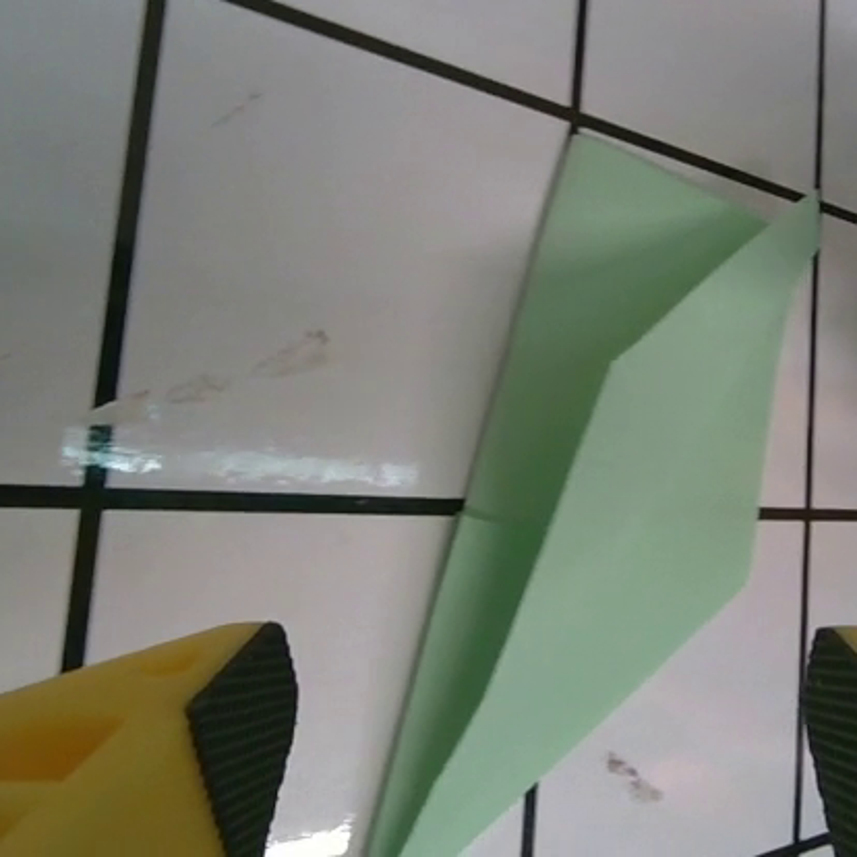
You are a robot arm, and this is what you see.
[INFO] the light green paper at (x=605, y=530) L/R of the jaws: Right.
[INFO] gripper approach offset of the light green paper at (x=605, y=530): 10 cm.
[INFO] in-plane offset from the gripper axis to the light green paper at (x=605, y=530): Right by 2 cm / down by 6 cm.
